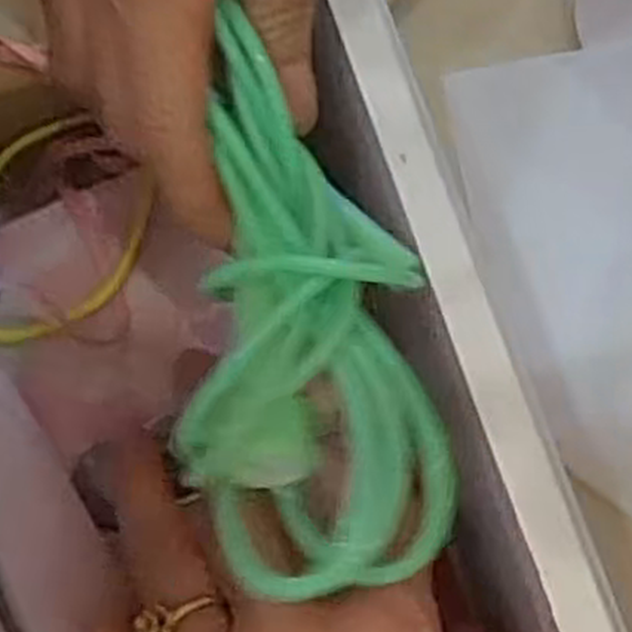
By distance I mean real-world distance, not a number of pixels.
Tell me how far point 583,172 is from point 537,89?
55 mm

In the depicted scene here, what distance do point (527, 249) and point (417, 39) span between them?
0.135 m

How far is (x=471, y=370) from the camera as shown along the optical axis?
238mm

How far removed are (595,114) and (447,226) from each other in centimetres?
33.6

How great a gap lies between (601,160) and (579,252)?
53 millimetres

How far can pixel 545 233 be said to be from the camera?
0.534 metres

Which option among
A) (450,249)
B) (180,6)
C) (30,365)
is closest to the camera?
(180,6)

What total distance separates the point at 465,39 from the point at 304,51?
1.115 ft

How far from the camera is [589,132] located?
547 mm

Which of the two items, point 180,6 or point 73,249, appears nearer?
point 180,6

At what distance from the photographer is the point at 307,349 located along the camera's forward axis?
21.0 cm

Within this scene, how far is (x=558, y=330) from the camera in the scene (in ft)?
1.707

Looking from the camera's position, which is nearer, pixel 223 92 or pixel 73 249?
pixel 223 92

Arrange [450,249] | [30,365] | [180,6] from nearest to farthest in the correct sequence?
[180,6], [450,249], [30,365]

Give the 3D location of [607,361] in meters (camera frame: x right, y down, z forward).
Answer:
(0.146, 0.023, 0.517)

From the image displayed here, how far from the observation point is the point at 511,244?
534 mm

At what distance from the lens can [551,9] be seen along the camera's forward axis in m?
0.576

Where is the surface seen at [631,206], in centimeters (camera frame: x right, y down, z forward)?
(16.4, -5.7, 53.6)

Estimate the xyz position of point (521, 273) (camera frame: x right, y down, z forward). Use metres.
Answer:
(0.106, -0.022, 0.529)

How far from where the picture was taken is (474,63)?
0.567 meters

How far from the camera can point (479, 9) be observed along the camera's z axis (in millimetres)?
579

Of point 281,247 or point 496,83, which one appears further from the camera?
point 496,83

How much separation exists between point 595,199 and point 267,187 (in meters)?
0.341
